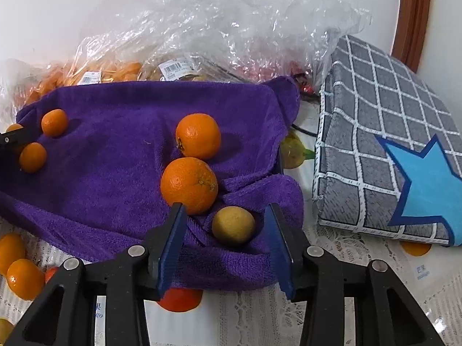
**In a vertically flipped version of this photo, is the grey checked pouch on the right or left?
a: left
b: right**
b

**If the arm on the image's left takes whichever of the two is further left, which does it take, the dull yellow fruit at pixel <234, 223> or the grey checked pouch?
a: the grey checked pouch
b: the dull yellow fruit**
b

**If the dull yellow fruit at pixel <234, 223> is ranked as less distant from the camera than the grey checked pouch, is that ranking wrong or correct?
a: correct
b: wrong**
a

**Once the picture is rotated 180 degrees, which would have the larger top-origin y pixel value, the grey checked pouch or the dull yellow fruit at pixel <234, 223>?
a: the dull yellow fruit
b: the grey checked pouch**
b

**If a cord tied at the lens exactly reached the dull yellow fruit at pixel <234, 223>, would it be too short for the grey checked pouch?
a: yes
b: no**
a

